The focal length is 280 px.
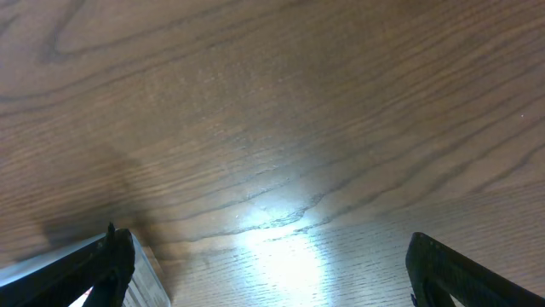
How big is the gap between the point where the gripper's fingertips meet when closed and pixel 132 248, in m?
0.048

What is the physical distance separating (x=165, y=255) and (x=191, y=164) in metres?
0.111

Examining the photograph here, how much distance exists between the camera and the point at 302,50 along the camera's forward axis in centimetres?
22.5

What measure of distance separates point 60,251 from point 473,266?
0.391 meters

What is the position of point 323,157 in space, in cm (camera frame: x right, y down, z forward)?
(4.7, 0.4, 24.4)

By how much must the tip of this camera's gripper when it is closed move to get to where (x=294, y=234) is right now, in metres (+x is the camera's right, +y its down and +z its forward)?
(0.024, 0.045, 0.172)

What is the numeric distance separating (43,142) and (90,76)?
0.312 ft

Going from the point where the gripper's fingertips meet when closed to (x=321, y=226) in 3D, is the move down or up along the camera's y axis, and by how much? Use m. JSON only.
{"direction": "down", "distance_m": 0.035}

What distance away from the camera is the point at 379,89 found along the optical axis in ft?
0.734

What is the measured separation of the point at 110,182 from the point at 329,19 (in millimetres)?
260

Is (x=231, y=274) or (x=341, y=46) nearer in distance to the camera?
(x=341, y=46)

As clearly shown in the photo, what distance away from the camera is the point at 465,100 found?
0.709ft

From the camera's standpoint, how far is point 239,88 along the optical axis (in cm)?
24.0

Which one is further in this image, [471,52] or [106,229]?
[106,229]

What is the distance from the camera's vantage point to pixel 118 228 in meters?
0.297

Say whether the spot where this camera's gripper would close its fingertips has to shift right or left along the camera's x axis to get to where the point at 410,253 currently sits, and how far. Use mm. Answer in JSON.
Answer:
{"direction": "right", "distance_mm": 49}

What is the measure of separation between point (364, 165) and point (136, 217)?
0.235 meters

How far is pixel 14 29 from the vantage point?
0.848 feet

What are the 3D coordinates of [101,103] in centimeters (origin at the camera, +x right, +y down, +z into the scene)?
(-16.2, -4.7, 26.4)

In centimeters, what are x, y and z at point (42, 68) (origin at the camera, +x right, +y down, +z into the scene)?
(-22.0, -8.1, 26.4)

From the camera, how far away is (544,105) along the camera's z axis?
20.9 cm

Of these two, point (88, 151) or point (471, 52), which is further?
point (88, 151)

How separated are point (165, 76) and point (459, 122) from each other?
0.826ft

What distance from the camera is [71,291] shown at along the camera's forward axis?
0.066 metres

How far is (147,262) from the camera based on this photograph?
0.299 m
